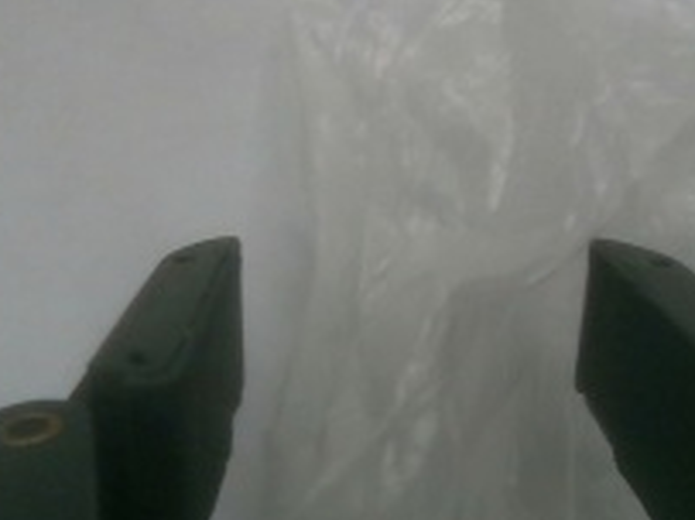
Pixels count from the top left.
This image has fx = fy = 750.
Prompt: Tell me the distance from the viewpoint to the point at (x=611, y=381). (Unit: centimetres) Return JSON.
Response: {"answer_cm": 9.1}

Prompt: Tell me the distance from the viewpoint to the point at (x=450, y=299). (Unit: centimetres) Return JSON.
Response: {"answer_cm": 10.9}

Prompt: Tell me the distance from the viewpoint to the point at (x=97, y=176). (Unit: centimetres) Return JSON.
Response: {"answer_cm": 14.2}

